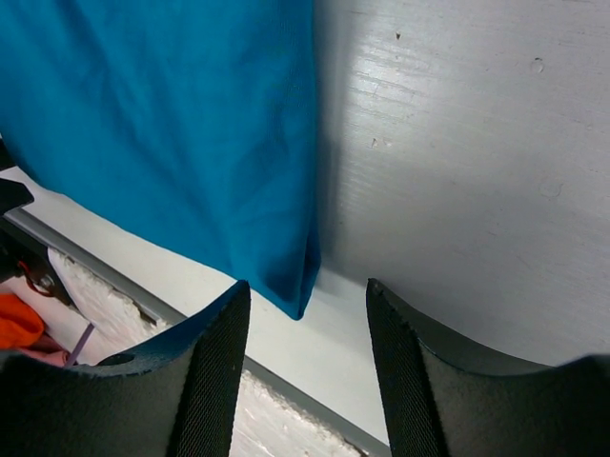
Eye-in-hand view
The range from the camera to the point at (124, 394) is 1.9 in.
The range from the camera to the point at (451, 421) is 2.4 in.
The range from the camera to the point at (167, 84) is 5.6 in.
The range from the camera to the point at (467, 261) is 4.7 in.
The range from the camera to the point at (261, 16) is 4.0 in.
